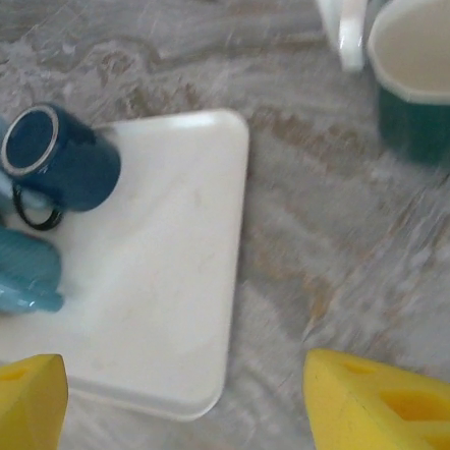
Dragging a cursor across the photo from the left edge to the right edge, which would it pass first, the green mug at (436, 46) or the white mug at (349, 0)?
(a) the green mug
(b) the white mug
(b)
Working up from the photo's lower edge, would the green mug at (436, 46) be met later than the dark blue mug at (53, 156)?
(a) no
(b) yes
(b)
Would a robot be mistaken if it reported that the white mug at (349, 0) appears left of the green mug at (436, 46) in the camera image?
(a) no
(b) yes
(a)
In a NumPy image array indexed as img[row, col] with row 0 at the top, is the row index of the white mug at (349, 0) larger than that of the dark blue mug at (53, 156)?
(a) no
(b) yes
(a)
